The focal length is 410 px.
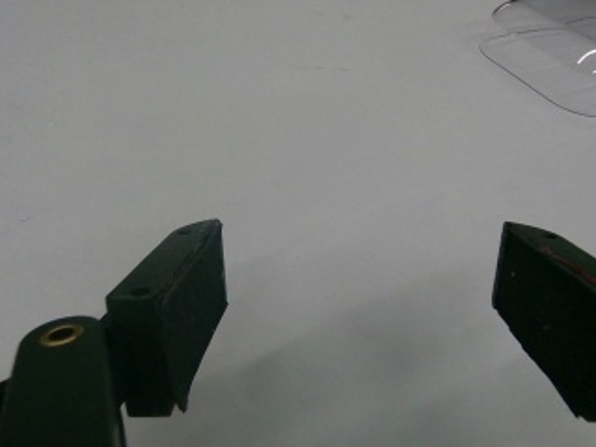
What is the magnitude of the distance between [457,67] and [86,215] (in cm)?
26.6

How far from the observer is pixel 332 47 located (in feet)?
1.040

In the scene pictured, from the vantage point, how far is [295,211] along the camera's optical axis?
20.7 centimetres

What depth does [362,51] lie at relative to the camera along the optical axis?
0.314 meters

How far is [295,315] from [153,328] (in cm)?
10.7

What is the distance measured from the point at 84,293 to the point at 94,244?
0.026 m

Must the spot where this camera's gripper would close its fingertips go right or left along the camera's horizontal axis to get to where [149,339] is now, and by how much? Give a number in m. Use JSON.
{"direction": "left", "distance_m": 0.040}

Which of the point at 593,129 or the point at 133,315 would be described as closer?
the point at 133,315

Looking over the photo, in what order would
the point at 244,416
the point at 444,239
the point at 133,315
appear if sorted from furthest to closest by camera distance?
the point at 444,239
the point at 244,416
the point at 133,315

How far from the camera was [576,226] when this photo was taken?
0.643ft

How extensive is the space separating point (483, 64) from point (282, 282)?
24.1cm

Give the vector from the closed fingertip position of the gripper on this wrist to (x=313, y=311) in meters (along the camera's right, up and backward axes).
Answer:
(-0.009, -0.030, -0.058)

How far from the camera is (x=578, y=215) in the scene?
201 mm

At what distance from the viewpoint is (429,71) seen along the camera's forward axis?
0.292 metres

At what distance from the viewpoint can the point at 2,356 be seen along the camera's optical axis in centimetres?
14.9

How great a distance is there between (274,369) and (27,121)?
0.689 feet

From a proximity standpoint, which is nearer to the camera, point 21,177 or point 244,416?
point 244,416

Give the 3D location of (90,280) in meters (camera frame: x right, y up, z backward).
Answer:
(-0.086, -0.024, -0.173)

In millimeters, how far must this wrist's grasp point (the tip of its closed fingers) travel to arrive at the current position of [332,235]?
84

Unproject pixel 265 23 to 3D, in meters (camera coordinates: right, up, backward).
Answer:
(-0.027, 0.171, -0.346)

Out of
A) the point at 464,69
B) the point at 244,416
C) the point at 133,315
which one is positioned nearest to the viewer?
the point at 133,315

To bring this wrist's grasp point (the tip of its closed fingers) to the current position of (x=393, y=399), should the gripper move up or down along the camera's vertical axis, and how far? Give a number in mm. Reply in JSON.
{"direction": "down", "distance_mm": 58}

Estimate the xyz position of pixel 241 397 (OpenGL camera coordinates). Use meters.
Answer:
(-0.020, -0.063, -0.148)

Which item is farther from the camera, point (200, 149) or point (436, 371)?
point (200, 149)

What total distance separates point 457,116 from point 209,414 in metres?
0.224

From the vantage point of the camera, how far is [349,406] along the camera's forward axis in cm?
14.7

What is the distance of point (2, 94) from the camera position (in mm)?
265
